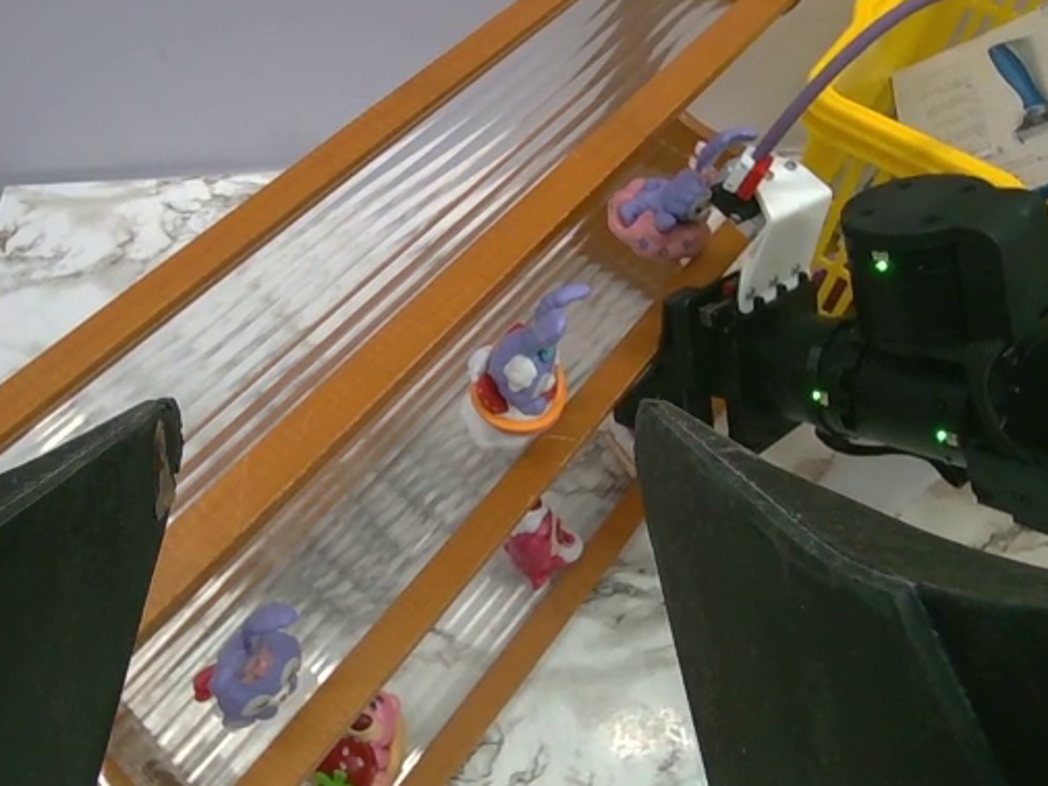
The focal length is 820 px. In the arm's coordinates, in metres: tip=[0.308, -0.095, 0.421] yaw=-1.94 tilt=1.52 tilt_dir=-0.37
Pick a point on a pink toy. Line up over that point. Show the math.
Pink toy: pixel (542, 546)
Where the gripper would land: (409, 762)
Offset right in the picture: about 0.077 m
Offset up in the picture: about 0.108 m
Picture right, in the arm's axes = (cos(yaw), sin(yaw)) = (cos(-1.94), sin(-1.94)) = (-0.361, -0.933)
Picture up, in the arm's axes = (-sin(yaw), cos(yaw)) = (0.933, -0.361)
Move = offset right * picture right + offset up * picture up = 0.077 * (-0.361, -0.933) + 0.108 * (0.933, -0.361) = (0.073, -0.111) m
New position = tip + move = (0.308, -0.095) + (0.073, -0.111) = (0.381, -0.206) m
Length of the move = sqrt(0.073^2 + (-0.111)^2) = 0.133 m
Lined up before moving (within 0.02 m)? 0.133 >= 0.02, so no
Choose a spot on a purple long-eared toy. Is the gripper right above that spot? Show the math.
Purple long-eared toy: pixel (524, 359)
Where the gripper would land: (409, 762)
Offset right in the picture: about 0.049 m
Offset up in the picture: about 0.129 m
Picture right, in the arm's axes = (cos(yaw), sin(yaw)) = (cos(-1.94), sin(-1.94)) = (-0.361, -0.933)
Picture up, in the arm's axes = (-sin(yaw), cos(yaw)) = (0.933, -0.361)
Move = offset right * picture right + offset up * picture up = 0.049 * (-0.361, -0.933) + 0.129 * (0.933, -0.361) = (0.103, -0.092) m
New position = tip + move = (0.308, -0.095) + (0.103, -0.092) = (0.411, -0.187) m
Length of the move = sqrt(0.103^2 + (-0.092)^2) = 0.138 m
Lined up (within 0.02 m)? 0.138 >= 0.02, so no
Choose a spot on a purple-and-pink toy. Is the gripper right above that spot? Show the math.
Purple-and-pink toy: pixel (252, 677)
Where the gripper would land: (409, 762)
Offset right in the picture: about -0.060 m
Offset up in the picture: about 0.002 m
Picture right, in the arm's axes = (cos(yaw), sin(yaw)) = (cos(-1.94), sin(-1.94)) = (-0.361, -0.933)
Picture up, in the arm's axes = (-sin(yaw), cos(yaw)) = (0.933, -0.361)
Move = offset right * picture right + offset up * picture up = -0.060 * (-0.361, -0.933) + 0.002 * (0.933, -0.361) = (0.024, 0.055) m
New position = tip + move = (0.308, -0.095) + (0.024, 0.055) = (0.332, -0.040) m
Length of the move = sqrt(0.024^2 + 0.055^2) = 0.060 m
Lined up (within 0.02 m)? 0.060 >= 0.02, so no
